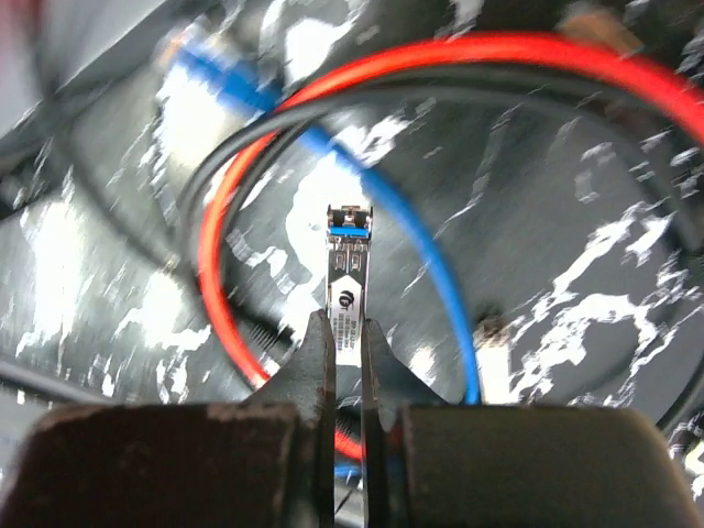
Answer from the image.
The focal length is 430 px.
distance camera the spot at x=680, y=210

~17.1 cm

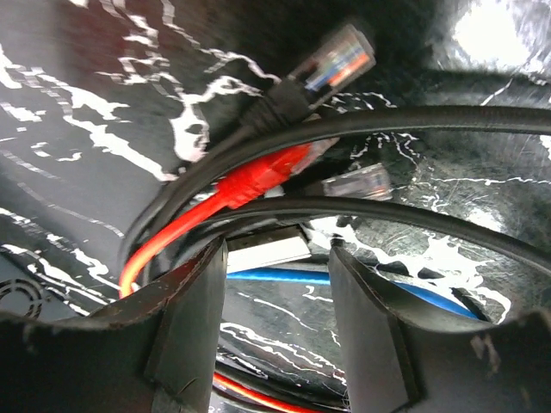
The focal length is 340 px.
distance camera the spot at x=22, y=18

~11.0 cm

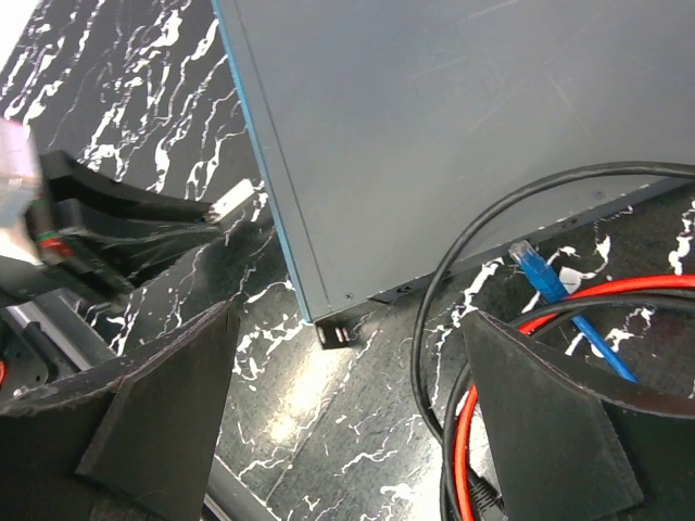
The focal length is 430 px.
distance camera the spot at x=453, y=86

~26.9 cm

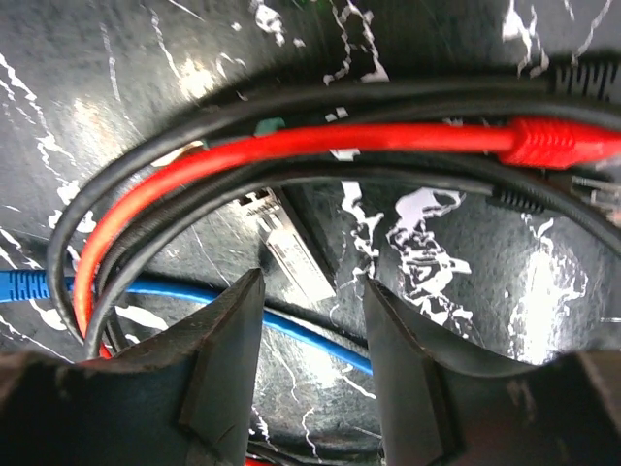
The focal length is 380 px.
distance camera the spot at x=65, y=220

~13.0 cm

